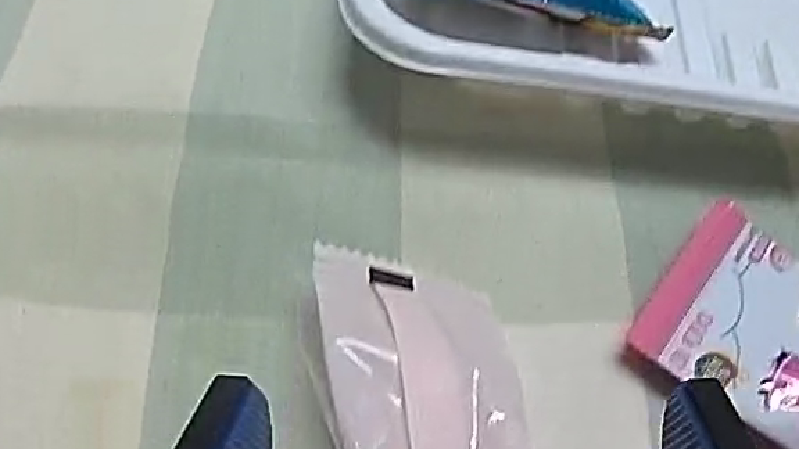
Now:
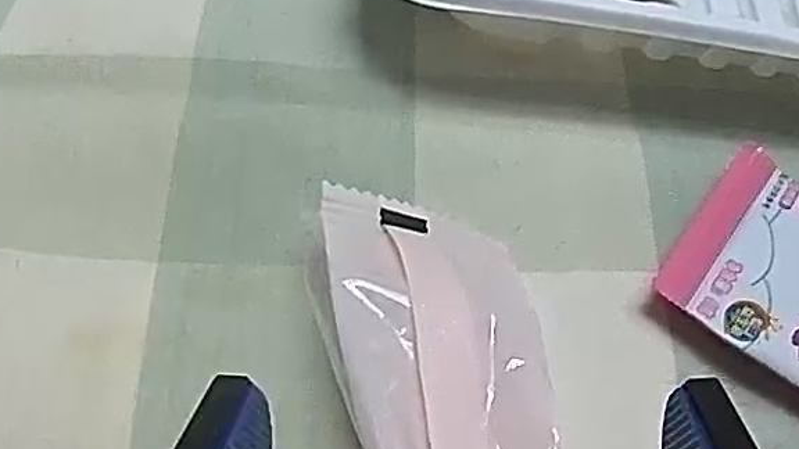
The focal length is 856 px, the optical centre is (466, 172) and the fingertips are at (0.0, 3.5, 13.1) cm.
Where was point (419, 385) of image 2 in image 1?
[406, 437]
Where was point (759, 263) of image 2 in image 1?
[728, 316]
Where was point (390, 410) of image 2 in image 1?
out of view
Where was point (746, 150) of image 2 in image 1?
[719, 204]
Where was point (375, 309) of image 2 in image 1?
[364, 366]
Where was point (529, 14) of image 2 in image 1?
[510, 77]
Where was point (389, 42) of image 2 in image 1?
[376, 97]
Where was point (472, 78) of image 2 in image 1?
[456, 134]
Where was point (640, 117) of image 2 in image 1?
[617, 171]
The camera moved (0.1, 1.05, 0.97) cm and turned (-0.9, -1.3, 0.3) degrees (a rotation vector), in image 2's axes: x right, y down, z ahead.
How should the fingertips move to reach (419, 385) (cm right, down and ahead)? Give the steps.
Match in image 1: (406, 437)
Lens distortion: too large to triangulate
Depth ~ 14.5 cm
Right of the camera = (x - centre x) * depth / focal length = (419 - 466) * 14.5 / 856 = -0.8 cm
Down from the camera = (y - centre y) * depth / focal length = (385 - 172) * 14.5 / 856 = 3.6 cm
Offset = (right, down, depth) - fingertips = (-0.8, 3.6, 14.5) - (0.0, 3.5, 13.1) = (-0.8, 0.1, 1.4) cm
Between the fingers? maybe
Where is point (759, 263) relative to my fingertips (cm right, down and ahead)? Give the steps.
Match in image 1: (728, 316)
Lens distortion: small
Corrected for the turn = (728, 316) rotated by (0.9, 1.3, -0.3) degrees = (749, 302)
Disparity in y = 302 - 263 = 39 px
Pixels from centre = 302 - 172 = 130 px
Depth = (focal length * move down - pixels from centre * move ahead) / disparity = (856 * 1.05 - 130 * 0.97) / 39 = (898.8 - 126.1) / 39 = 772.7 / 39 = 19.8 cm
Right of the camera ~ 7.1 cm
Down from the camera ~ 2.2 cm
Offset = (right, down, depth) - fingertips = (7.1, 2.2, 19.8) - (0.0, 3.5, 13.1) = (7.1, -1.3, 6.7) cm
Between the fingers? no
